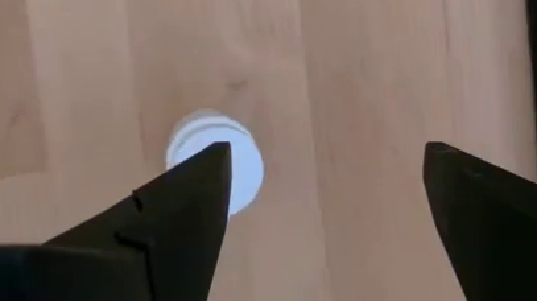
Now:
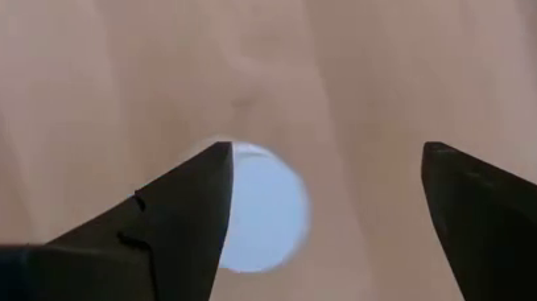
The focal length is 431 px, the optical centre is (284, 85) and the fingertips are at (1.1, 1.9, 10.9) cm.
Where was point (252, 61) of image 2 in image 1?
[248, 51]
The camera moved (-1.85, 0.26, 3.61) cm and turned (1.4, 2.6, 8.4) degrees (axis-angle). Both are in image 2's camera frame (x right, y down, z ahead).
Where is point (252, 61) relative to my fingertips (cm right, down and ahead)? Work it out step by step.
In image 1: (248, 51)
Lens distortion: small
Corrected for the turn = (248, 51) rotated by (-1.4, -2.6, -8.4) degrees = (225, 68)
Disparity in x = 225 - 252 = -27 px
Pixels from centre = 225 - 284 = -59 px
Depth = (focal length * move right - pixels from centre * move ahead) / disparity = (431 * (-1.85) - (-59) * 3.61) / (-27) = (-797.35 - (-212.99)) / (-27) = -584.36 / (-27) = 21.6 cm
Right of the camera = (x - centre x) * depth / focal length = (252 - 284) * 21.6 / 431 = -1.6 cm
Down from the camera = (y - centre y) * depth / focal length = (61 - 85) * 21.6 / 431 = -1.2 cm
From the fingertips = (right, down, depth) - fingertips = (-1.6, -1.2, 21.6) - (1.1, 1.9, 10.9) = (-2.7, -3.1, 10.7) cm
Between the fingers? no
